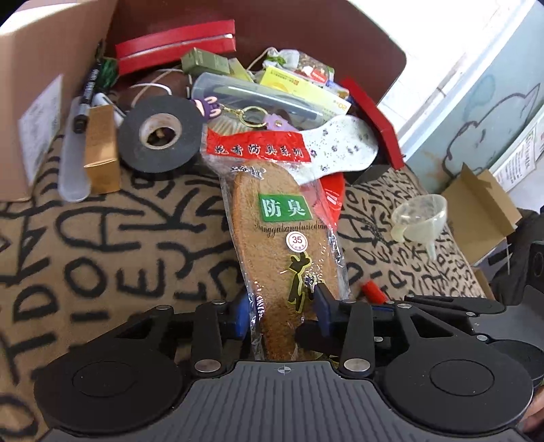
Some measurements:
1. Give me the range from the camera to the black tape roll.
20.0 centimetres.
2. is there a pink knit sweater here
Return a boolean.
False
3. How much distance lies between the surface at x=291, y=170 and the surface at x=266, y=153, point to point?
2.6 centimetres.
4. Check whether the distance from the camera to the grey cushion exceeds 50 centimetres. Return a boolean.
No grey cushion in view, so I can't say.
